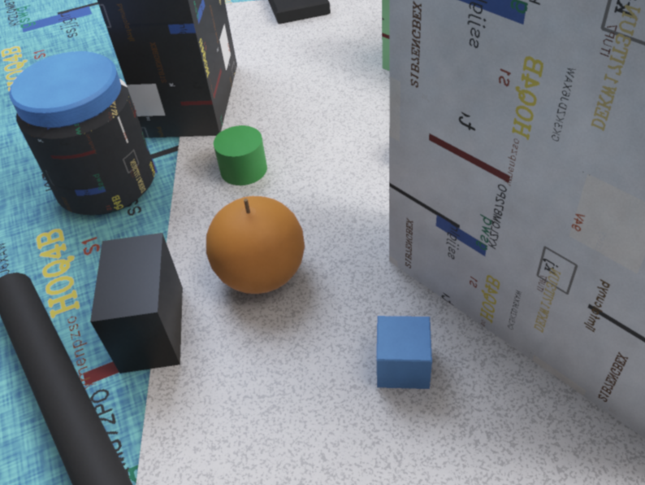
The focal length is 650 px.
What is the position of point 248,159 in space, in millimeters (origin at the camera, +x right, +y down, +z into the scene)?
(-53, -60, 471)

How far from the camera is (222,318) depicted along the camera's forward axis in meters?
0.404

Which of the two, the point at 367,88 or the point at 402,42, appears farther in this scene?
the point at 367,88

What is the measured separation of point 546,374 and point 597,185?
13.7 centimetres

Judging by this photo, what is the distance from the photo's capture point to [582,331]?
1.057ft

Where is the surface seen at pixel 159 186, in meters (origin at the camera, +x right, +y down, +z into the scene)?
(-0.124, -0.042, 0.496)

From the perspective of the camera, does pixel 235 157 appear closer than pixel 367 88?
Yes

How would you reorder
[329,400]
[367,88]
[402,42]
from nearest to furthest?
[402,42], [329,400], [367,88]

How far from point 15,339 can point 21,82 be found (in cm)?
17.2

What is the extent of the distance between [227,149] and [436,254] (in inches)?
7.09

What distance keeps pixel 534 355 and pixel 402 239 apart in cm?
10.1

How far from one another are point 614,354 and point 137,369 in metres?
0.259

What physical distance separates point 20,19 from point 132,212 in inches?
14.01

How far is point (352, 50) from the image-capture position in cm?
60.2

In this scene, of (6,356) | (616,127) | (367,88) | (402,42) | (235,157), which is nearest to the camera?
(616,127)

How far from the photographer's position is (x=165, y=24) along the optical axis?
45.8 centimetres

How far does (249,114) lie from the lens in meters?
0.547

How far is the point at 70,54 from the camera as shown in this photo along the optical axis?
0.451 meters

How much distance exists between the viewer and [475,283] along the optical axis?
1.203 ft

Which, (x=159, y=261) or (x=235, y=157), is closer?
(x=159, y=261)

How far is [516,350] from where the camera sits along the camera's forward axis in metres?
0.374

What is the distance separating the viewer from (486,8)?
25.7 centimetres

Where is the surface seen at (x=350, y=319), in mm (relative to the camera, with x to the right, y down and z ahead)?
(17, 47, 397)
